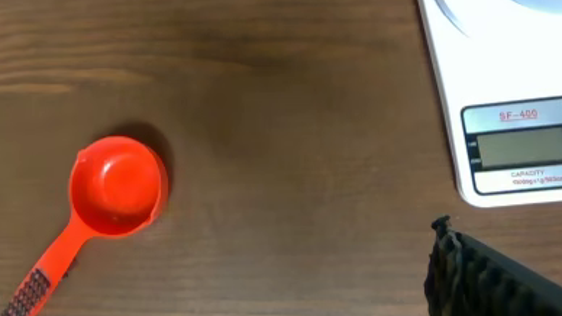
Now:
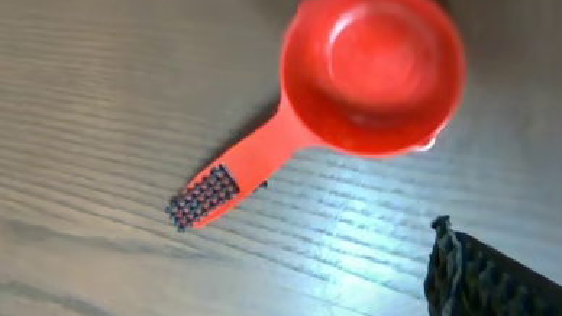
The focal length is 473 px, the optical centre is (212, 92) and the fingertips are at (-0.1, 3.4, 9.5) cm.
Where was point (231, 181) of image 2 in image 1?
[44, 279]
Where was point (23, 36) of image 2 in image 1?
out of view
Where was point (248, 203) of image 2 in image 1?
[57, 300]
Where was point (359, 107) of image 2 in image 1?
[118, 212]
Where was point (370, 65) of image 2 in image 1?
[122, 189]
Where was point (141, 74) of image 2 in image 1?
out of view
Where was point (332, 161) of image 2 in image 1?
[111, 255]
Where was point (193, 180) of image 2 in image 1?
[18, 288]
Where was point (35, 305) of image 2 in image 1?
out of view
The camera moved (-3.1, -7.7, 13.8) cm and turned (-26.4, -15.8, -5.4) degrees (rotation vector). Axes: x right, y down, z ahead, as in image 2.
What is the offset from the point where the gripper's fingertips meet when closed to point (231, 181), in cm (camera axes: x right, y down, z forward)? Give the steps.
Match in image 1: (44, 279)
Lens distortion: small
Corrected for the turn = (44, 279) rotated by (26.4, 15.8, 5.4) degrees = (183, 39)
Disparity in y = 39 − 181 = -142 px
Pixels from centre = 39 − 92 = -53 px
Depth = (focal length × move down − pixels from centre × move ahead) / disparity = (473 × (-7.7) − (-53) × 13.8) / (-142) = (-3642.1 − (-731.4)) / (-142) = -2910.7 / (-142) = 20.5 cm
Right of the camera = (x − centre x) × depth / focal length = (231 − 212) × 20.5 / 473 = 0.8 cm
Down from the camera = (y − centre y) × depth / focal length = (181 − 92) × 20.5 / 473 = 3.9 cm
From the fingertips = (right, down, depth) − fingertips = (0.8, 3.9, 20.5) − (-0.1, 3.4, 9.5) = (0.9, 0.5, 11.0) cm
Would the fingertips close on that exact spot? no
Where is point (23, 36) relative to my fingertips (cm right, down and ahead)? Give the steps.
Match in image 1: out of view, so can't triangulate
Depth ≈ 26.9 cm
Right of the camera = (x − centre x) × depth / focal length = (23 − 212) × 26.9 / 473 = -10.7 cm
Down from the camera = (y − centre y) × depth / focal length = (36 − 92) × 26.9 / 473 = -3.2 cm
From the fingertips = (right, down, depth) − fingertips = (-10.7, -3.2, 26.9) − (-0.1, 3.4, 9.5) = (-10.6, -6.6, 17.4) cm
Would the fingertips close on that exact spot? no
